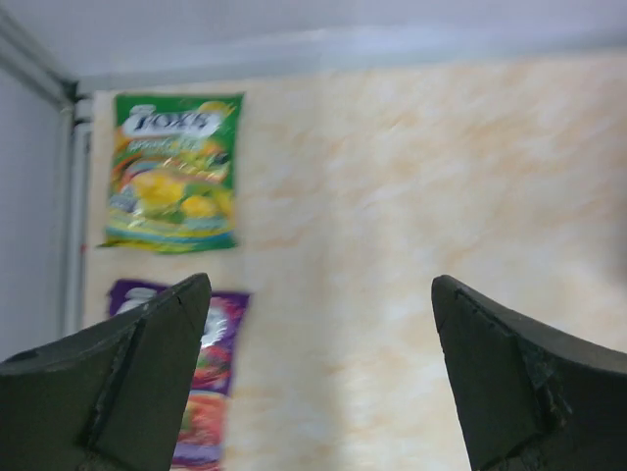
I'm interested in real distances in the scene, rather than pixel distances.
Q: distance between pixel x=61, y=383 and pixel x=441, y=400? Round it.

0.35 m

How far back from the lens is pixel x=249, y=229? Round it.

0.39 m

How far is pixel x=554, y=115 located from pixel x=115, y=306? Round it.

0.48 m

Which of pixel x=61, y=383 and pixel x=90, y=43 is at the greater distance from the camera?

pixel x=90, y=43

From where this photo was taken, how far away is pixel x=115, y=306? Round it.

0.36 m

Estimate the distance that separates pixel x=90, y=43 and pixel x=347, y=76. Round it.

0.28 m

